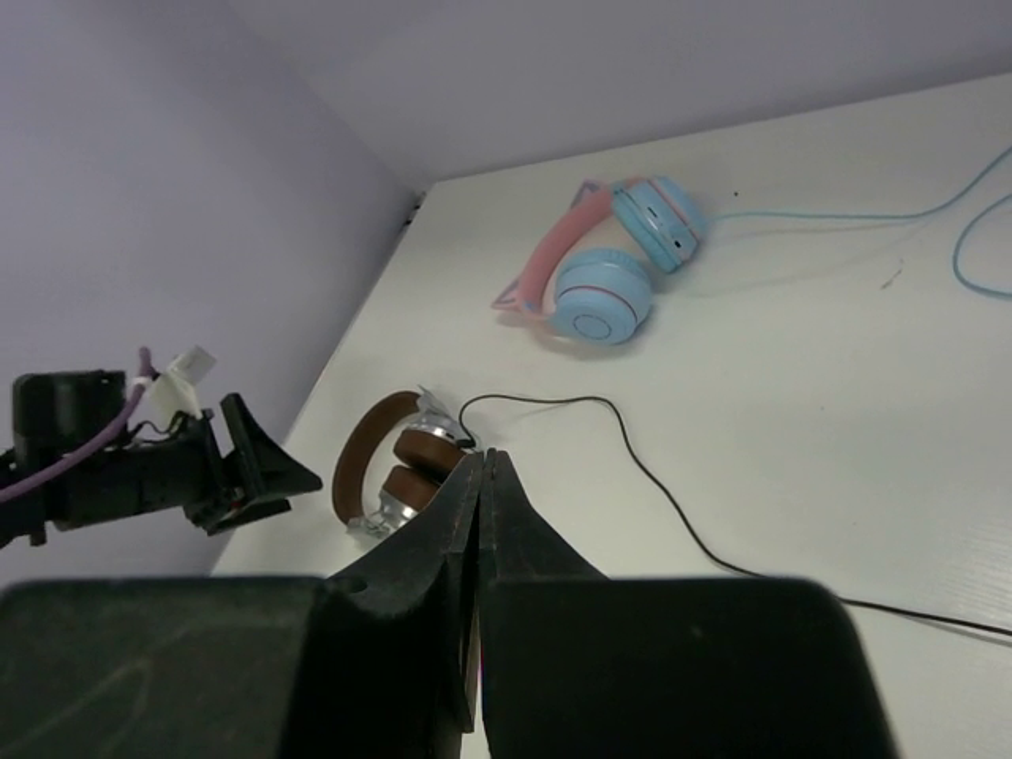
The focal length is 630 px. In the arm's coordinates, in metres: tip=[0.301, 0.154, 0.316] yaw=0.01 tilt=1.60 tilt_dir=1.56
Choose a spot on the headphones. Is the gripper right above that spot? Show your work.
Headphones: pixel (603, 285)
Spot straight below the gripper: (817, 720)
Gap right in the image ≈ -0.043 m
Gap up in the image ≈ 0.301 m
Image right, in the arm's axes = (cos(yaw), sin(yaw)) = (cos(0.01), sin(0.01)) = (1.000, 0.010)
Image up, in the arm's axes = (-sin(yaw), cos(yaw)) = (-0.010, 1.000)
Move = gap right × image right + gap up × image up = -0.043 × (1.000, 0.010) + 0.301 × (-0.010, 1.000) = (-0.046, 0.301) m
New position = tip + move = (0.301, 0.154) + (-0.046, 0.301) = (0.255, 0.455) m
Distance to move = √((-0.046)² + 0.301²) = 0.304 m
Lined up (within 0.02 m)? 0.304 ≥ 0.02, so no
